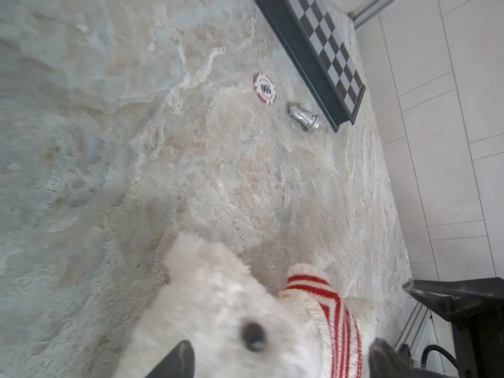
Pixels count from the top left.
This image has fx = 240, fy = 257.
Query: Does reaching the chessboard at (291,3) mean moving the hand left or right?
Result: That's right.
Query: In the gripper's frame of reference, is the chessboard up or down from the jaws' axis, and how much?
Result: Go 0.186 meters up.
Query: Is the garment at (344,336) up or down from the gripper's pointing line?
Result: You'd move down.
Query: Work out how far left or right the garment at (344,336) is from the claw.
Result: It comes to 0.058 meters to the right.
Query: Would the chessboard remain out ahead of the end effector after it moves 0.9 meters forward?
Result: no
